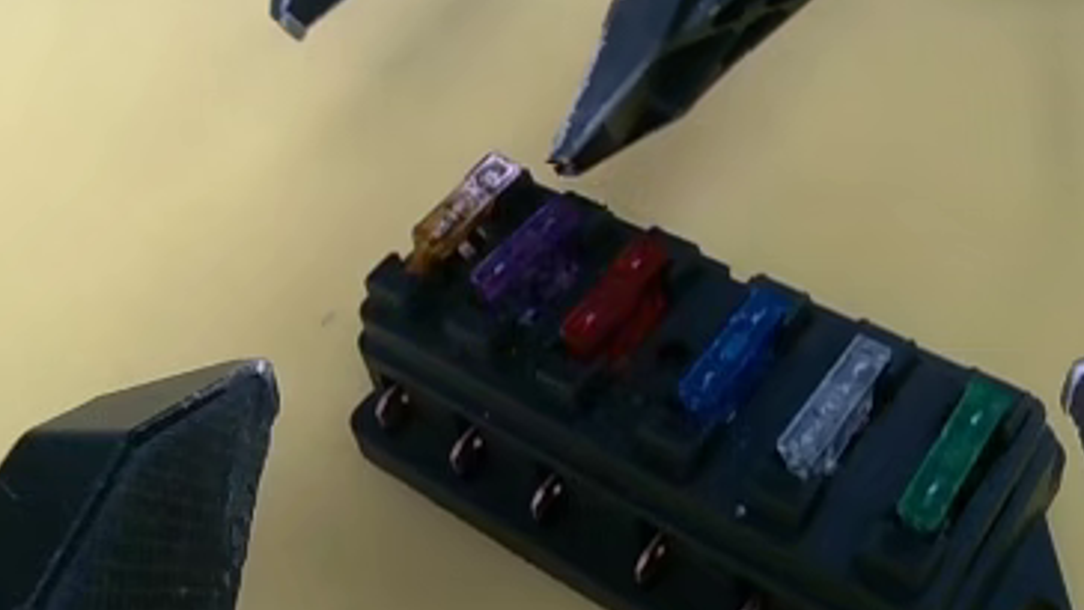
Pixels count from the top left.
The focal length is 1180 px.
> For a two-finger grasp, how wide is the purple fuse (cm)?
About 1.1 cm.
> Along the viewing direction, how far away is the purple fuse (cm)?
About 17.3 cm.
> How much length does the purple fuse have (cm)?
About 2.0 cm.
